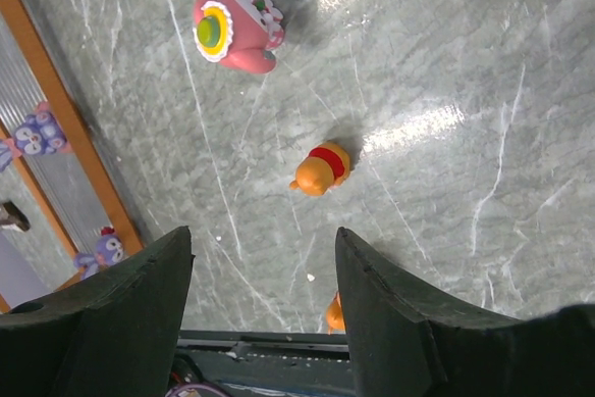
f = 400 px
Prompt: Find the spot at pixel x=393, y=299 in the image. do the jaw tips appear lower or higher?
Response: In the image, the jaw tips appear higher than the spot at pixel x=393, y=299.

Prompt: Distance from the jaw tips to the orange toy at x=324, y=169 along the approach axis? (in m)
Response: 0.097 m forward.

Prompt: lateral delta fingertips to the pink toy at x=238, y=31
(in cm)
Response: For the pink toy at x=238, y=31: 1.7 cm to the left.

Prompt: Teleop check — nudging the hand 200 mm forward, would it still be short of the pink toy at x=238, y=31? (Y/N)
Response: N

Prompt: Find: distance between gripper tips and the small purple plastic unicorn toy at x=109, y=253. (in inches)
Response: 14.7 in, roughly.

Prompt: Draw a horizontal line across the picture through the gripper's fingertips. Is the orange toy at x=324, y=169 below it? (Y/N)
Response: N.

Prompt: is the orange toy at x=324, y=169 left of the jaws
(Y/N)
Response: N

